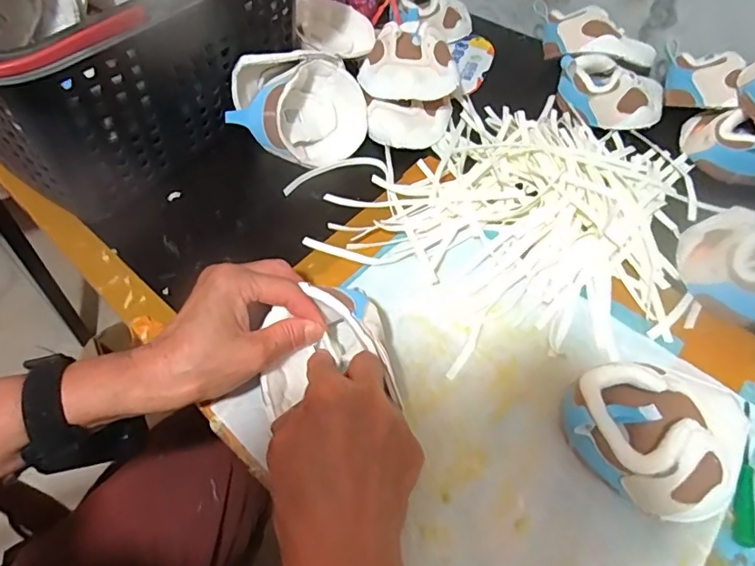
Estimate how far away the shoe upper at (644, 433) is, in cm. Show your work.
Opposite edges: (562, 429), (747, 429)
Physical size ≈ 10.9 cm
Size in the image = 747 - 562 = 185 px
Focal length ≈ 540 px
Distance from the camera = focal length · physical size / size in the image = 540 · 10.9 / 185 = 31.8 cm
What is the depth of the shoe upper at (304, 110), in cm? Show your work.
Opposite edges: (224, 116), (367, 116)
Physical size ≈ 13.9 cm
Size in the image = 367 - 224 = 143 px
Distance from the camera = focal length · physical size / size in the image = 540 · 13.9 / 143 = 52.5 cm
